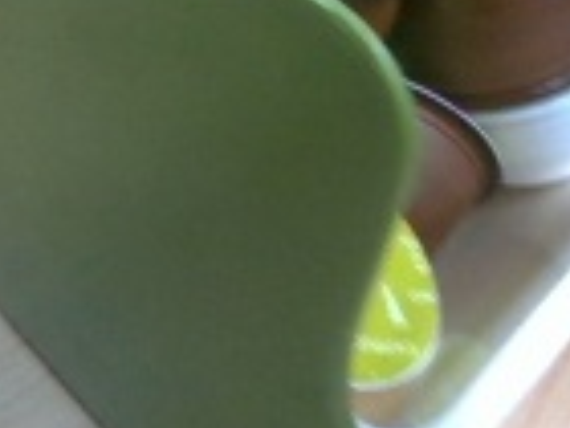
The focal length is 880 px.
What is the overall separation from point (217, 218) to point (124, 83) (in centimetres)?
2.2

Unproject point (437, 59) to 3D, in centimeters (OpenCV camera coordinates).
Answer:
(3.0, -3.1, 18.2)

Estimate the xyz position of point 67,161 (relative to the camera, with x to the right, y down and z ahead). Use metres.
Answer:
(-0.035, -0.008, 0.138)

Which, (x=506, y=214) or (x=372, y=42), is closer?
(x=372, y=42)

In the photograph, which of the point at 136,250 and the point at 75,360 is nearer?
the point at 136,250

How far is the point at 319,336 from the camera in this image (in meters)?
0.117

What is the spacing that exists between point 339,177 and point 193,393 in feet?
0.214

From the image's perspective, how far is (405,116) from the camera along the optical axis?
0.288ft

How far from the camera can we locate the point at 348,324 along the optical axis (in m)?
0.111

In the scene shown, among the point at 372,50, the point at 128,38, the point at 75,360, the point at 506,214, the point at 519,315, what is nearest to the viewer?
the point at 372,50

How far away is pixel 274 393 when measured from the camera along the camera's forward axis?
132mm

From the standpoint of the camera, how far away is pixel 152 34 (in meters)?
0.106

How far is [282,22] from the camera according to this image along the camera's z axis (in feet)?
0.296

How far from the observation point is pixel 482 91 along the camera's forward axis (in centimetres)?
18.2

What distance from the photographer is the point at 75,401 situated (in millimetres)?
190

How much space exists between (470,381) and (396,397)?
0.014 meters

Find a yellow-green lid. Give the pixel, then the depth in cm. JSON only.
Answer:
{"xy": [392, 324], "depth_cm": 15.9}

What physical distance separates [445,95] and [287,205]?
0.088 meters
